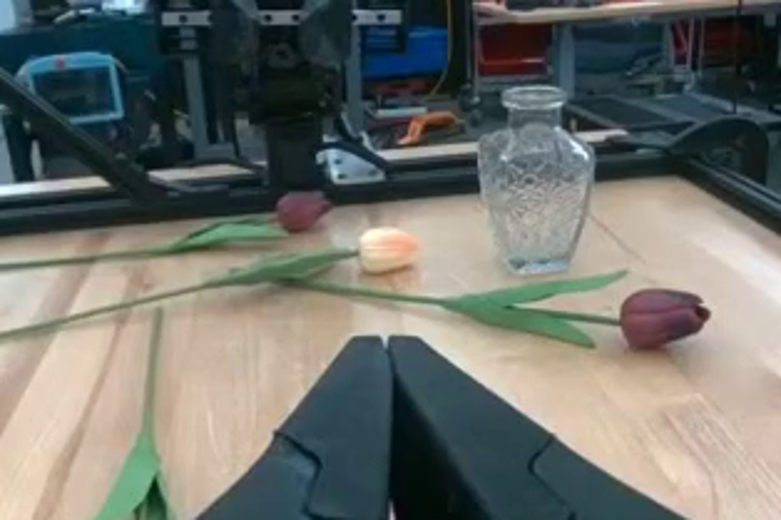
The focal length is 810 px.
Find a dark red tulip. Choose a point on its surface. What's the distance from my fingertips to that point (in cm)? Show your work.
Where the fingertips would meet: at (390, 366), depth ≈ 10.9 cm
Dark red tulip: at (662, 317), depth ≈ 45.4 cm
Ahead = object depth - fingertip depth = 45.4 - 10.9 = 34.5 cm
Right of the fingertips ≈ 18.8 cm
Down from the fingertips ≈ 3.1 cm
Straight-line distance = sqrt(ahead^2 + right^2 + down^2) = sqrt(34.5^2 + 18.8^2 + 3.1^2) = 39.4 cm
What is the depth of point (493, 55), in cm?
433.2
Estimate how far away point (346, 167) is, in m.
0.79
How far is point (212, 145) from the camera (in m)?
3.00
